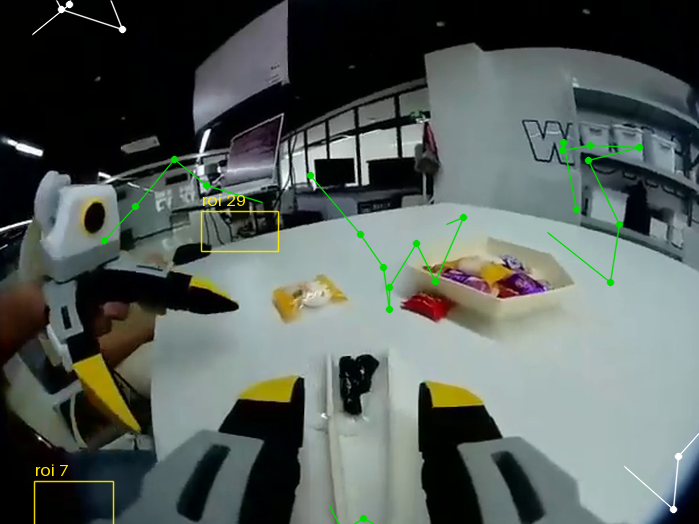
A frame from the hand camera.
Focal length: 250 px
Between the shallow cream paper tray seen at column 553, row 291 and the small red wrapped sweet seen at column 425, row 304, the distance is 131 millimetres.
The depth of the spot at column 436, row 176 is 2579 millimetres.
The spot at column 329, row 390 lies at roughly 147 millimetres from the camera.
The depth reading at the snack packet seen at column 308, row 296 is 250 millimetres.
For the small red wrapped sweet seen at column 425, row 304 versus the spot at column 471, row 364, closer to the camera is the spot at column 471, row 364.
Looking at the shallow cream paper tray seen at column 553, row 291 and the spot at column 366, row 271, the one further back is the spot at column 366, row 271.
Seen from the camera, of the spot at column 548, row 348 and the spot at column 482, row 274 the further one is the spot at column 482, row 274.
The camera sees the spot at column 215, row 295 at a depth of 183 millimetres.
